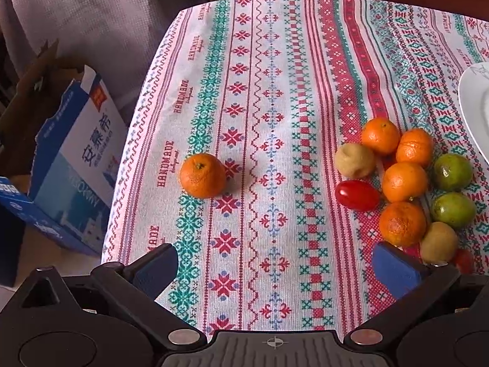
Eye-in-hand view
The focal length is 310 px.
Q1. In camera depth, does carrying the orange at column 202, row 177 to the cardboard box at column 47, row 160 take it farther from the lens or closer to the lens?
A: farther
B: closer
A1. A

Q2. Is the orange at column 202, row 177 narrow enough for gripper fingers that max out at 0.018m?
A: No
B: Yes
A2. A

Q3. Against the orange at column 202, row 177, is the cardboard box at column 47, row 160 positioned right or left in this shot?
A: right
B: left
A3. B

